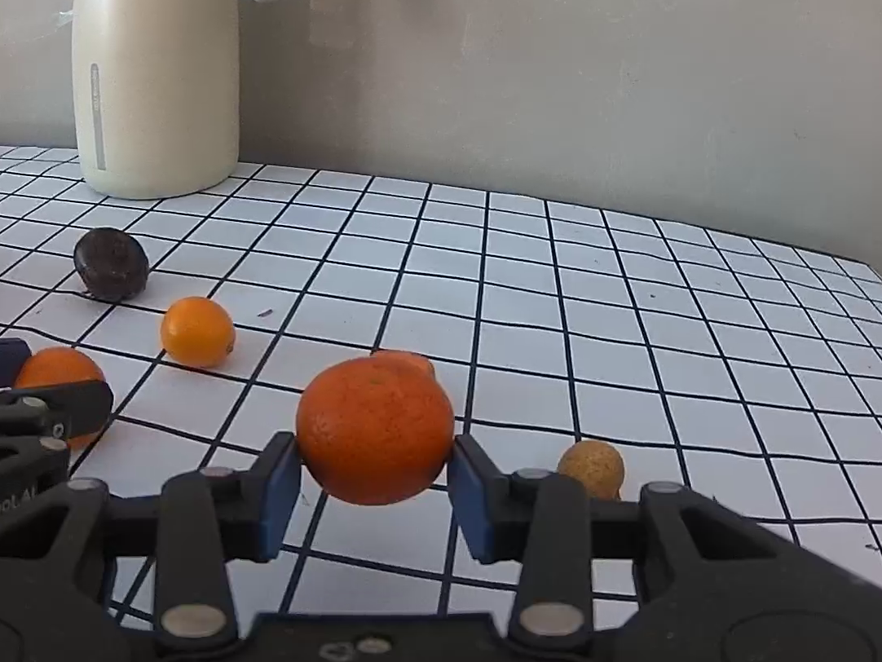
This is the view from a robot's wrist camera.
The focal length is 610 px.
Question: Moving your eyes upward from the bottom of the picture, which do you hit first: the dark fruit at 111,262 or the cream thermos jug?
Answer: the dark fruit

Question: Should I advise someone starting from the orange at 373,421 to search to the right in the image for the cream thermos jug?
Answer: no

Question: Sweeping upward from the bottom border of the picture, would the dark fruit at 111,262 be reached before the cream thermos jug?
Answer: yes

Question: If the cream thermos jug were shoved straight away from the orange at 373,421, which way would it slide in the camera's view, left or right?
Answer: left

